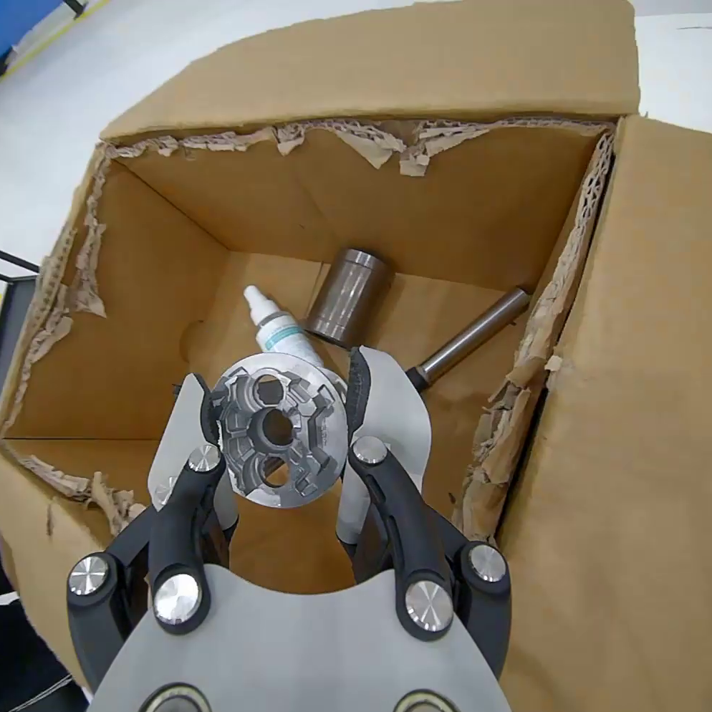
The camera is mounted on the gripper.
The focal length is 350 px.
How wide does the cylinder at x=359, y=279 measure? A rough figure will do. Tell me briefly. Maybe 5 centimetres.
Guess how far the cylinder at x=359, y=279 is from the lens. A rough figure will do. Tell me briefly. Somewhere near 26 centimetres.
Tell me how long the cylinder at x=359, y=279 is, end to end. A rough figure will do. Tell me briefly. About 7 centimetres, I think.
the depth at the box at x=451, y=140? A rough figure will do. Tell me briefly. Around 14 centimetres.
